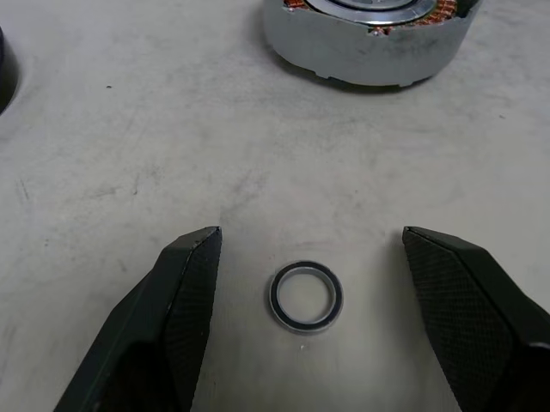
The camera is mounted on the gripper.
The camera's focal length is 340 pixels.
**Question:** Quick one: depth of the spot at 99,153? [inches]
**Answer:** 4.7 in.

**Question:** How far away from the viewer does the spot at 349,351 sit? [inches]
**Answer:** 3.3 in.

**Question:** Find the depth of the spot at 290,197. [inches]
**Answer:** 4.3 in.

**Question:** Not the pixel distance, the real one: how far is the spot at 323,333 from the spot at 487,217? [inches]
**Answer:** 2.6 in.

